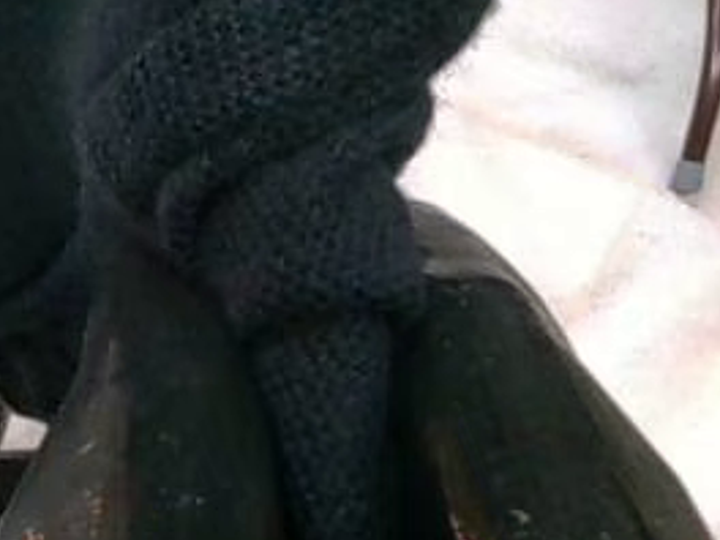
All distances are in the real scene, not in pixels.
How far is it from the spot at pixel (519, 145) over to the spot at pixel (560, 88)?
roughly 7.5 centimetres
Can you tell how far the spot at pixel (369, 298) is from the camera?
roughly 6.6 centimetres
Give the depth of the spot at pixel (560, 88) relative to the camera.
roughly 104.1 centimetres
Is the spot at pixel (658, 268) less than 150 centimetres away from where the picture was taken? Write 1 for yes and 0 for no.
1
